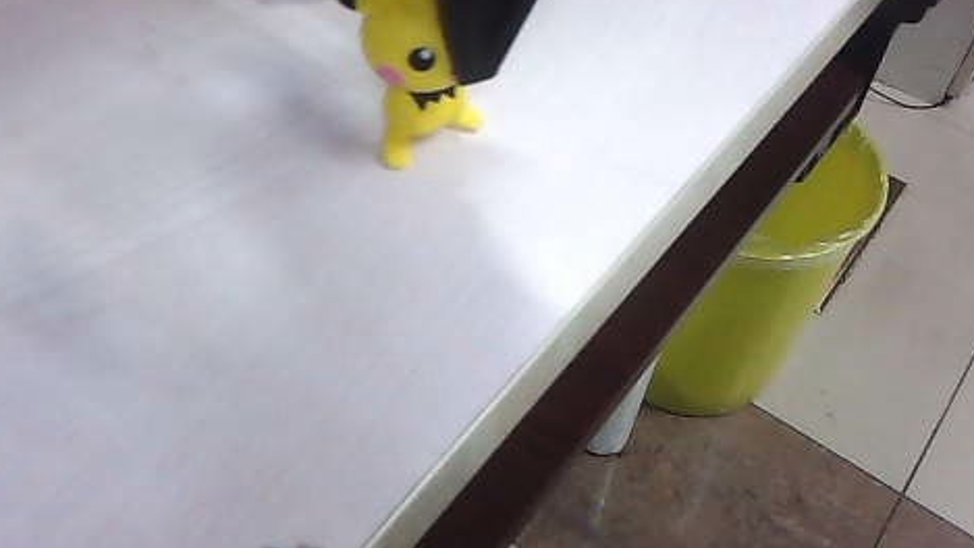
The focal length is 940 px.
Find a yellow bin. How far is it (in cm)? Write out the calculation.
Location: (734, 339)
Endpoints: (677, 412), (877, 152)
Size in the image = sqrt((877 - 677)^2 + (412 - 152)^2) = 328 px
True size: about 33.0 cm
Distance from the camera = focal length * true size / size in the image = 940 * 33.0 / 328 = 94.6 cm
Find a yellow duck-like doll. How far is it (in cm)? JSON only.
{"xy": [406, 52], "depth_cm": 22.8}
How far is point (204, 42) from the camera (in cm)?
28.7
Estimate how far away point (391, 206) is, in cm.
23.9
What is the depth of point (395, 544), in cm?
18.9
